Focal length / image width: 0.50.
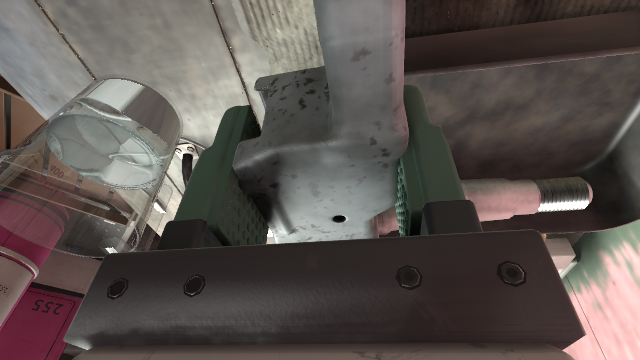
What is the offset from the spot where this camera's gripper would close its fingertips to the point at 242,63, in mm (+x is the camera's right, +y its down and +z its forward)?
(-69, -82, 151)

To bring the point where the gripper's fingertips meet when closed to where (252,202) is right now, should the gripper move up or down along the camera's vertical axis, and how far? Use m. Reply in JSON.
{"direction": "down", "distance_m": 0.026}

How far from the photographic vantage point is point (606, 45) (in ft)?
0.623

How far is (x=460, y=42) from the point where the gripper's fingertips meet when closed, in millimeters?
155

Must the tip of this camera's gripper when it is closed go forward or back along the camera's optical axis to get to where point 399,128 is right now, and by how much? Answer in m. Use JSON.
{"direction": "back", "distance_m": 0.048}

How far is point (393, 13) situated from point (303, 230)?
84 mm

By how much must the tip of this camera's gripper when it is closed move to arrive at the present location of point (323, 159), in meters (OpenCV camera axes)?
(-0.001, 0.012, -0.038)

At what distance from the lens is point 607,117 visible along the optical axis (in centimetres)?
29.8

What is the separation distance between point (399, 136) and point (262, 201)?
51mm

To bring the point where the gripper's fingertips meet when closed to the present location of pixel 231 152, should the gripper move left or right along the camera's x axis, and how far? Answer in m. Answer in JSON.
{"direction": "left", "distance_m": 0.030}

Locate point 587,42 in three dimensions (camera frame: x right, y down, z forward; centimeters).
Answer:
(16.0, -8.3, 19.7)

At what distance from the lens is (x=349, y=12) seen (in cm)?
6.1

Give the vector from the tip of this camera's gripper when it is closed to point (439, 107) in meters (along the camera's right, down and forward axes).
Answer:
(0.106, -0.048, 0.167)

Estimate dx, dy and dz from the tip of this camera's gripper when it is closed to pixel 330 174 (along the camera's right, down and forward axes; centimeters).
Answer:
(0.1, 1.6, -3.3)

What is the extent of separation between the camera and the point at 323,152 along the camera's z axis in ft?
0.294

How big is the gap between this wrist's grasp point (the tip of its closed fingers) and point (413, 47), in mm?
142

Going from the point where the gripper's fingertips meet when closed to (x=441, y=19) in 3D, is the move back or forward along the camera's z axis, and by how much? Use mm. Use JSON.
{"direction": "forward", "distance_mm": 113}

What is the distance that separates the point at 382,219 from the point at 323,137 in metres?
0.063

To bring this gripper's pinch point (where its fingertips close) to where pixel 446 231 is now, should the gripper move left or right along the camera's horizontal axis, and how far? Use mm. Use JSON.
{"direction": "right", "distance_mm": 25}

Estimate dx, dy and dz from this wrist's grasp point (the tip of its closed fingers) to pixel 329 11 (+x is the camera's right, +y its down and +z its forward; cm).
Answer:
(-0.1, -1.4, -6.8)
